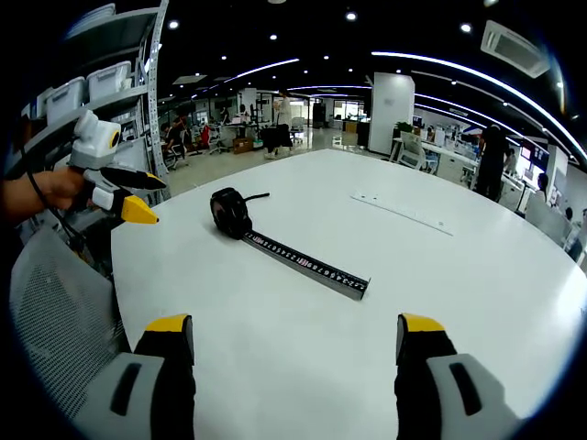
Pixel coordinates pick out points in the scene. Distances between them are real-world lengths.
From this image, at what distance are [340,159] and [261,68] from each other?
5316 mm

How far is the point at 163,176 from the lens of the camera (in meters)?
0.839

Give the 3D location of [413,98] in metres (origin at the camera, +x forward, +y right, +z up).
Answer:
(3.768, 3.236, 3.555)

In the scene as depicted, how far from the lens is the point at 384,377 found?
0.144 metres

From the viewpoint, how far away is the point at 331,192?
20.99 inches

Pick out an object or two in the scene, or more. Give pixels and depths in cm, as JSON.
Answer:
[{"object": "end hook", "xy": [359, 289], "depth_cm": 23.9}]

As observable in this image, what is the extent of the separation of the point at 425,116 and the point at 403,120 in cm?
131.7

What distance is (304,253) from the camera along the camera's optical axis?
321mm

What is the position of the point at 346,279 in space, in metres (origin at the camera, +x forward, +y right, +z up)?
(0.254, 0.068, -0.072)

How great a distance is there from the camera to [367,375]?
149 mm

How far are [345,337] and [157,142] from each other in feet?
3.590

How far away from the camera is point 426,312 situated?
0.680ft

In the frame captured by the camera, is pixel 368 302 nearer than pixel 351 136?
Yes

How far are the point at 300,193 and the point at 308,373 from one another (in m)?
0.442

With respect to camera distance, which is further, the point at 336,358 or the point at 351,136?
the point at 351,136

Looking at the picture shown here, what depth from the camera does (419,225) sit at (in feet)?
1.303

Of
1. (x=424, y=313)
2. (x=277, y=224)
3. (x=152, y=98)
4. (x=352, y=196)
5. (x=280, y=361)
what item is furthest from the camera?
(x=152, y=98)

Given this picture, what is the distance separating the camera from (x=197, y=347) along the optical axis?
0.564 feet
